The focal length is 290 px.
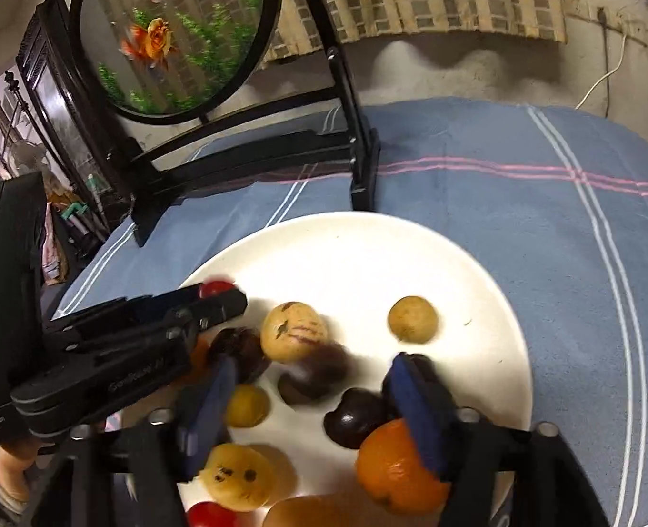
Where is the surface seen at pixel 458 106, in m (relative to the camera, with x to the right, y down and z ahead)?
(0.188, -0.222, 0.337)

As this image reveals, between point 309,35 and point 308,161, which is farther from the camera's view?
point 309,35

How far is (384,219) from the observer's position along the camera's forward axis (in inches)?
7.84

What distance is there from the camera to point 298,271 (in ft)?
0.729

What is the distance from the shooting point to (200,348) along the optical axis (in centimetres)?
17.7

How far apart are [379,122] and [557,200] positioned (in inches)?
10.45

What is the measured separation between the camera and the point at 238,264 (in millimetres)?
233

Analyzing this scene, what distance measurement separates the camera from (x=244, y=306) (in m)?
0.175

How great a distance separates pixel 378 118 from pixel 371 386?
369mm

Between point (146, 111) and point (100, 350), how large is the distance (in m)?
0.340

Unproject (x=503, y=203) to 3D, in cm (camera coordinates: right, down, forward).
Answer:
(14.8, -5.2, 20.6)

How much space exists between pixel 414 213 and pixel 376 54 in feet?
2.456

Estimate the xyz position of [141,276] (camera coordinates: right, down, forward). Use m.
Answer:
(-0.227, 0.012, 0.313)

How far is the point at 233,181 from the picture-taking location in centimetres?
39.8

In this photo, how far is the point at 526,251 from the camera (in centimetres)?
17.2

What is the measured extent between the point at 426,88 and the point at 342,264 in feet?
2.654

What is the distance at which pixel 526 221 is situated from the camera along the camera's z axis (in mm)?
186

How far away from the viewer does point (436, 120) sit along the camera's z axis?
12.89 inches

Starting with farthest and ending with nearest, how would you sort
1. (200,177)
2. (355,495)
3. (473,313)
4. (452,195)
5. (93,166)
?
(93,166)
(200,177)
(452,195)
(473,313)
(355,495)

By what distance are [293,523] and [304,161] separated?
1.039ft

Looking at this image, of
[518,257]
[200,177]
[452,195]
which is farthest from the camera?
[200,177]

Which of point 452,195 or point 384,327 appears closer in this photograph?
point 384,327

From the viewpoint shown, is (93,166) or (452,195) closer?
(452,195)
